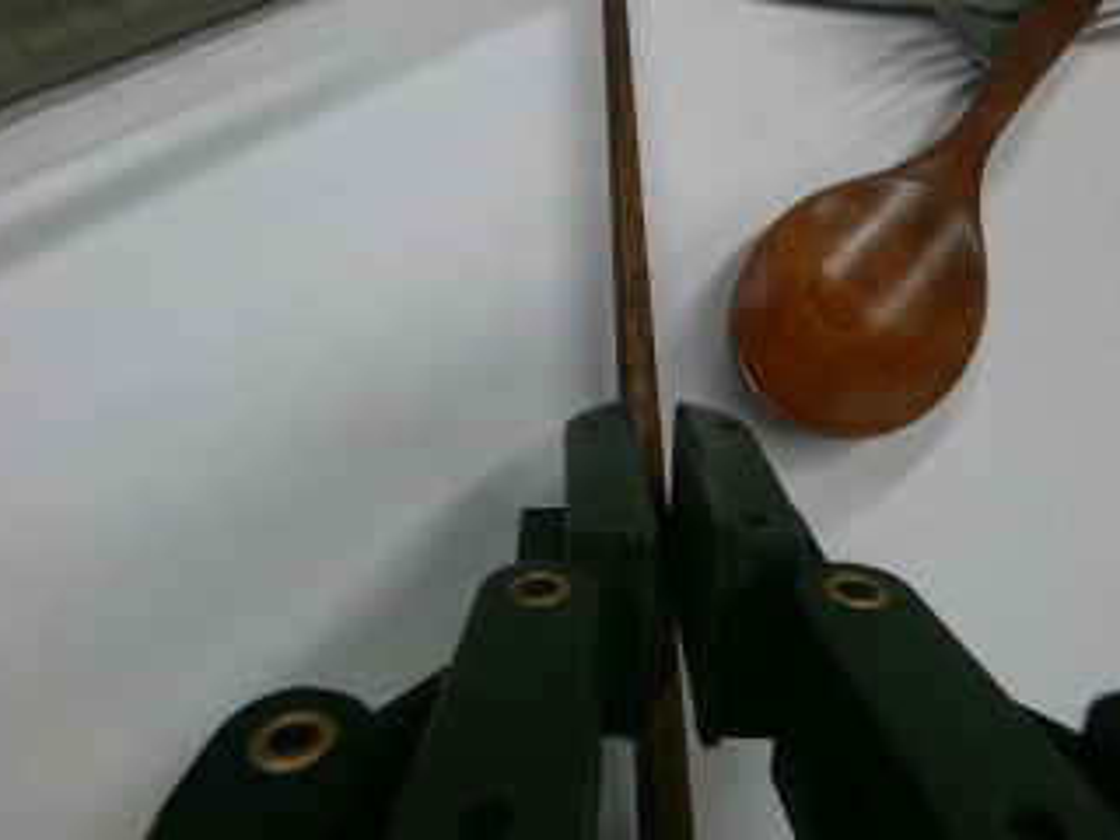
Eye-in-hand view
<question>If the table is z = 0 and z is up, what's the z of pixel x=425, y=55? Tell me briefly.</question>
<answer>Relative to the table, the height of pixel x=425, y=55 is 0mm.</answer>
